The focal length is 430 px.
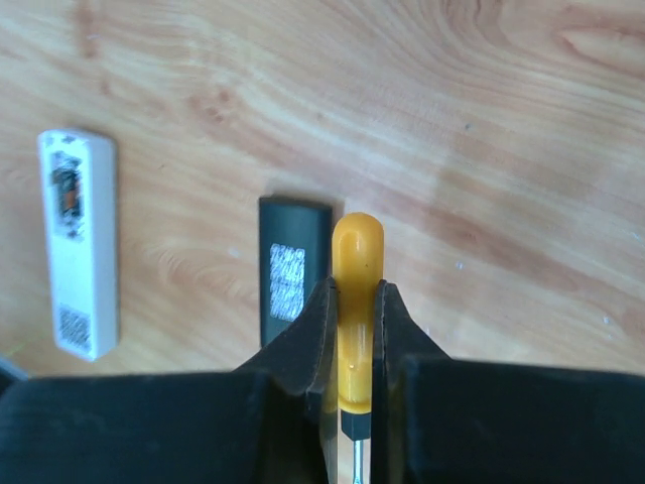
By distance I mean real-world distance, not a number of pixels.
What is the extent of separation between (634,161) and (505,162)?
0.049 m

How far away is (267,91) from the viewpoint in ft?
0.704

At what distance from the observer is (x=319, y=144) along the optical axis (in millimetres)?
213

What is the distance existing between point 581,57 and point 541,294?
4.02 inches

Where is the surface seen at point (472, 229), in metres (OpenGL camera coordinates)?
(0.070, 0.006, -0.197)

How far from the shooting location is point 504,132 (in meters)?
0.179

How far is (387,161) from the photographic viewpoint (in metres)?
0.202

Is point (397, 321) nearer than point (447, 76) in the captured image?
Yes

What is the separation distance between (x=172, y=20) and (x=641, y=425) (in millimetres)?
250

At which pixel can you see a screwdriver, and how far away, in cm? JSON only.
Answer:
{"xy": [356, 252], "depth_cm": 13.5}

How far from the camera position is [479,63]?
6.86 inches

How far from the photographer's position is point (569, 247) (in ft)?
0.598

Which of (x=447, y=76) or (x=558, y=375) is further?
(x=447, y=76)

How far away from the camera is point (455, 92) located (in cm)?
18.1

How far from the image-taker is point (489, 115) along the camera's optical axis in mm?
179

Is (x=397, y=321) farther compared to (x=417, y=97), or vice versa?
(x=417, y=97)

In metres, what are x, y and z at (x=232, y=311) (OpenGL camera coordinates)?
(-0.054, -0.042, -0.269)

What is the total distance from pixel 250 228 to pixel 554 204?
154 millimetres
